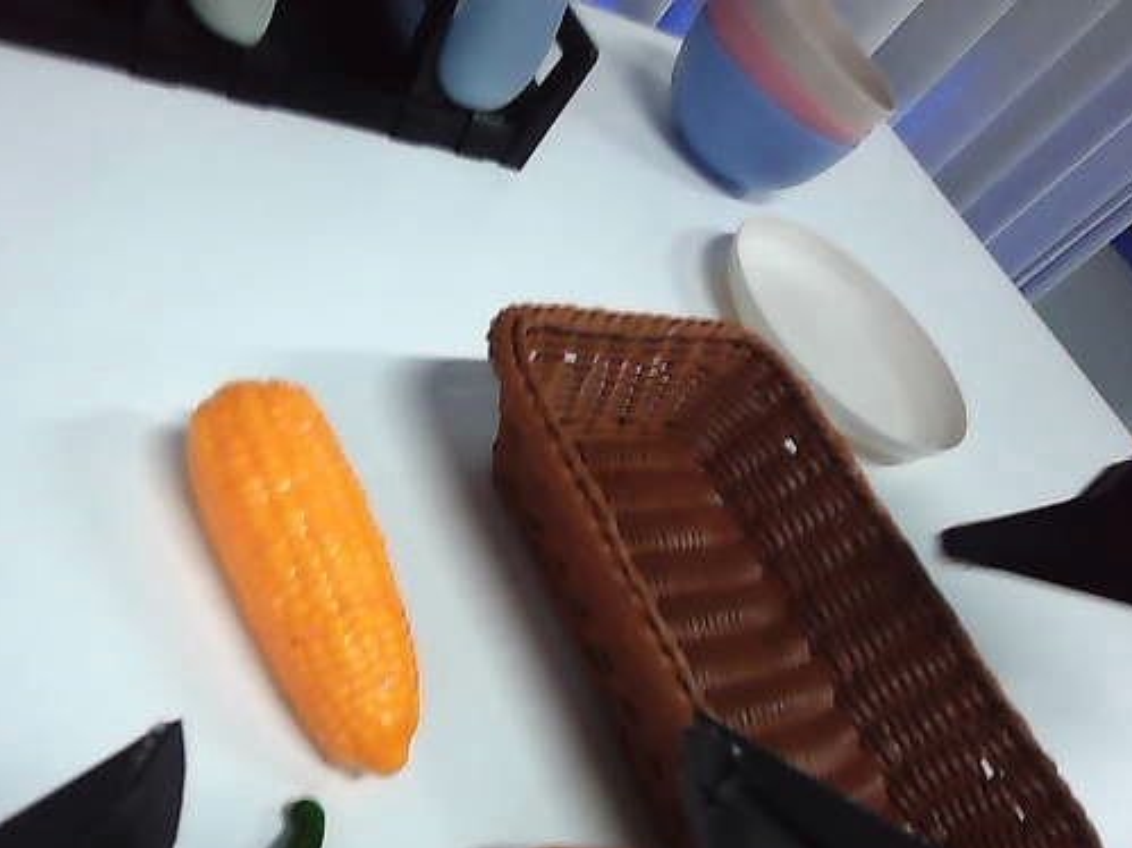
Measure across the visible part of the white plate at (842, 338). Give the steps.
True size ≈ 19.9 cm
Opposite edges: (741, 226), (946, 450)
Apparent size = √((946 − 741)² + (450 − 226)²) = 304 px
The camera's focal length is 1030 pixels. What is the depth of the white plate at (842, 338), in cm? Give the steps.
Depth = focal length × true size / apparent size = 1030 × 19.9 / 304 = 67.4 cm
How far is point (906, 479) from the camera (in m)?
0.658
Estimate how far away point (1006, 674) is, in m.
0.576
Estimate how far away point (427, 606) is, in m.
0.395
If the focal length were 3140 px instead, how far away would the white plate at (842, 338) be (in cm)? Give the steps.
Depth = focal length × true size / apparent size = 3140 × 19.9 / 304 = 205.5 cm
